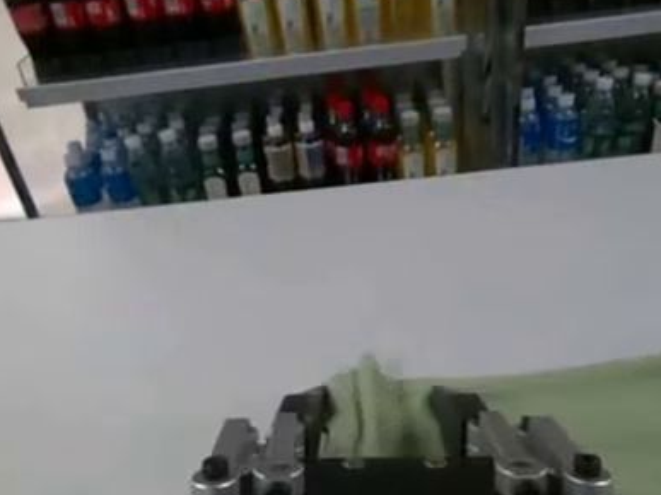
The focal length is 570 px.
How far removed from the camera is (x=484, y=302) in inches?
9.72

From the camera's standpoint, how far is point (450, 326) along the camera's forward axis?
237 mm

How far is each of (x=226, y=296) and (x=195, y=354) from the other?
1.53 inches

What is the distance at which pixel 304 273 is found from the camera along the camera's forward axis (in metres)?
0.282

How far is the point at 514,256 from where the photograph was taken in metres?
0.271

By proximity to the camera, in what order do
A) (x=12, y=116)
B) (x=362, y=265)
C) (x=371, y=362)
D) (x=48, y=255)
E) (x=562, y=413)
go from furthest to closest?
(x=12, y=116)
(x=48, y=255)
(x=362, y=265)
(x=371, y=362)
(x=562, y=413)

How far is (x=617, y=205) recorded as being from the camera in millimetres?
295

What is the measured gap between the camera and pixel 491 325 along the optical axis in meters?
0.235

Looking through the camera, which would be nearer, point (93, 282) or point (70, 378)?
point (70, 378)

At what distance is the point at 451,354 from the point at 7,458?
174mm

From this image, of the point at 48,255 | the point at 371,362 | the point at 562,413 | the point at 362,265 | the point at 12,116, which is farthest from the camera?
the point at 12,116

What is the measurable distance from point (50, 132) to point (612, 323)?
173.9cm

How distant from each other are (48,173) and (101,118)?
2.064 feet

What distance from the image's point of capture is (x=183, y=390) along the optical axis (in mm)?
228

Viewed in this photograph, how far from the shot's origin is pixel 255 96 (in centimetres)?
121.3

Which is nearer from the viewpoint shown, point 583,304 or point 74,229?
point 583,304

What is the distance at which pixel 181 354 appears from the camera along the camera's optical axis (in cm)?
24.5

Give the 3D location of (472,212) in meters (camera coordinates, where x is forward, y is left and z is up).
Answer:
(0.309, -0.078, 0.019)

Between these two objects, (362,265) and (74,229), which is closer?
(362,265)

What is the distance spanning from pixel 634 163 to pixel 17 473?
1.135 ft

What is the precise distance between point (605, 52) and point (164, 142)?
89.9 centimetres

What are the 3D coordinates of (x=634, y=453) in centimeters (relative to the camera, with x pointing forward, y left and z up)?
(17.8, -10.0, -6.7)

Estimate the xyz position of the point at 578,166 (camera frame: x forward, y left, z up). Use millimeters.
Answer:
(334, -148, 48)
